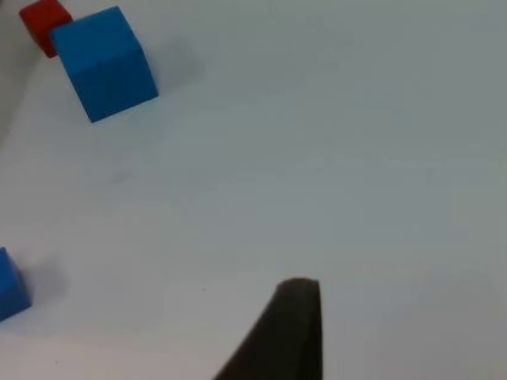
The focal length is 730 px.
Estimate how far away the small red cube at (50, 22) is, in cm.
50.9
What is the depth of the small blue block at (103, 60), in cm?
49.4
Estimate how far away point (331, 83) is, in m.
0.53
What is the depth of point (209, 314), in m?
0.42
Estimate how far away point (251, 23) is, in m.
0.57
